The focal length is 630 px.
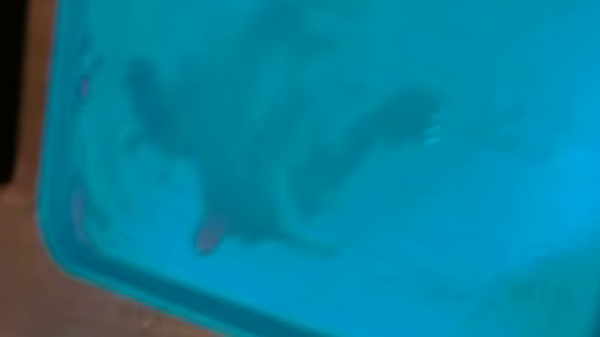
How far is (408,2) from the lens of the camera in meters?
0.341

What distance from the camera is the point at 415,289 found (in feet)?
1.104

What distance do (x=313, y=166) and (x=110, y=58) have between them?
18.7 centimetres

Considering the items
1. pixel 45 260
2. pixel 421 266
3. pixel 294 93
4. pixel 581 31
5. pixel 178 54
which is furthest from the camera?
pixel 45 260

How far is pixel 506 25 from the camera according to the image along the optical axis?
0.309 m

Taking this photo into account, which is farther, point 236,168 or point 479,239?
point 236,168

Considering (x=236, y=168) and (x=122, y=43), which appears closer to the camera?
(x=236, y=168)

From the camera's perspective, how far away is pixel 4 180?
542 mm

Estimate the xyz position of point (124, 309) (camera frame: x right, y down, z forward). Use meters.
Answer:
(-0.124, 0.102, 0.470)

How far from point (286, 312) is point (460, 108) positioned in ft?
0.537

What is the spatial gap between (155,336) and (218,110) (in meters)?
0.166

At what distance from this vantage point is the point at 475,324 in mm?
317

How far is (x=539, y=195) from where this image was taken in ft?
0.979

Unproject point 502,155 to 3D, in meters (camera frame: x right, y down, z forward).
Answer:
(0.104, -0.007, 0.309)

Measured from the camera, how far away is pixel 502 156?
0.309 m

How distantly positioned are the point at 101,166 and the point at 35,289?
0.126 metres

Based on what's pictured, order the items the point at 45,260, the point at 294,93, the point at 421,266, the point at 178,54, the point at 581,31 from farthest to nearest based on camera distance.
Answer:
the point at 45,260
the point at 178,54
the point at 294,93
the point at 421,266
the point at 581,31

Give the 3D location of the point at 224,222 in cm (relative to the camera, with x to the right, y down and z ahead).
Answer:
(-4.6, 3.5, 41.3)

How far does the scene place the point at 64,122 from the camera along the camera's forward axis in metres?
0.496

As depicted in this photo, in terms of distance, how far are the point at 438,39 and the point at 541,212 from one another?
0.107 m

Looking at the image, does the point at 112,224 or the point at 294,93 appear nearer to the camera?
the point at 294,93

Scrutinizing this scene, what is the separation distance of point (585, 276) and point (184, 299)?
263 millimetres

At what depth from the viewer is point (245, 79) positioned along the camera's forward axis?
0.404 meters
